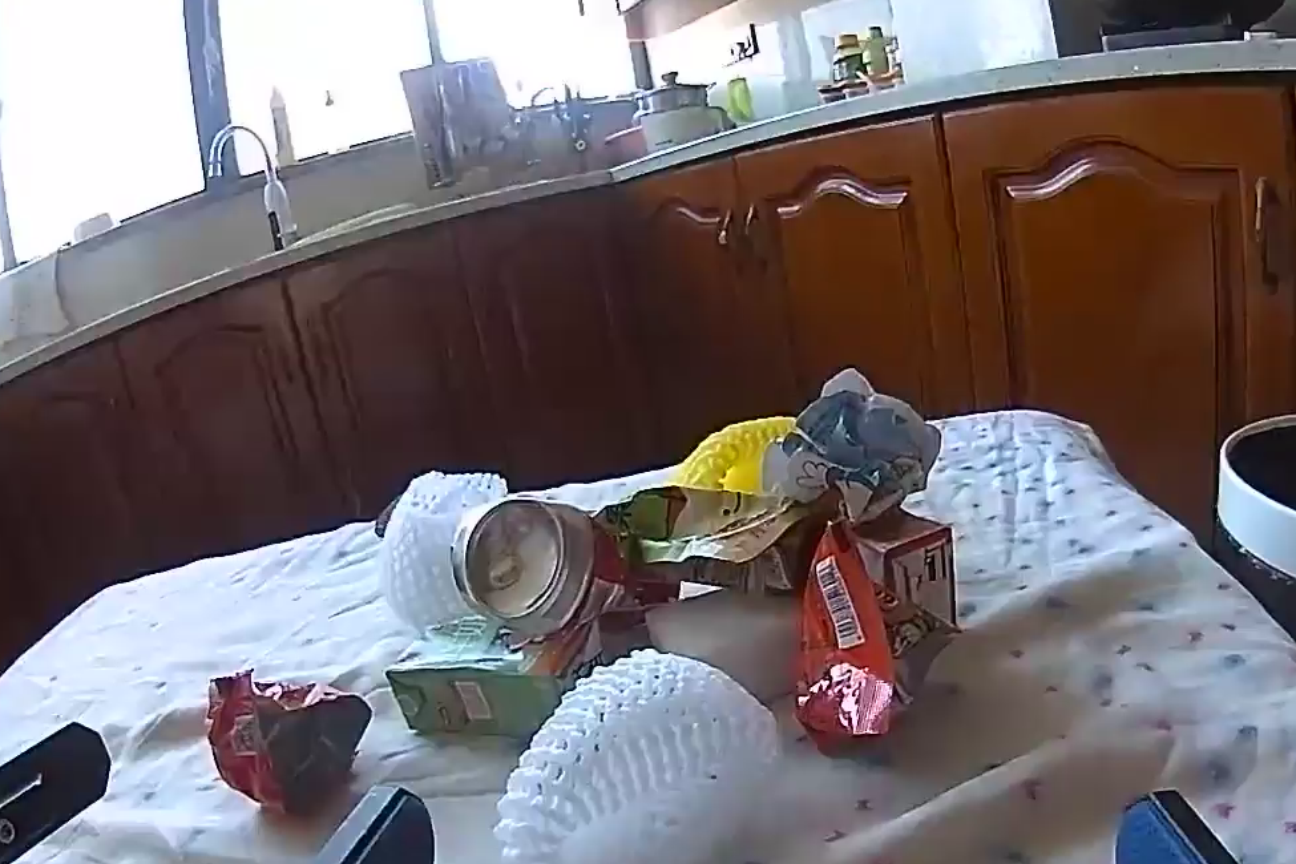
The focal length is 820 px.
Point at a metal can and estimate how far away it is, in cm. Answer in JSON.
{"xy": [521, 552], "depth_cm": 30.7}
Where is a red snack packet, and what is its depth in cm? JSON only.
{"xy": [285, 738], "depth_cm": 27.2}
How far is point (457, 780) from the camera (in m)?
0.281
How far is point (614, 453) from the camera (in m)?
1.704
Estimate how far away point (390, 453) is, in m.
1.436
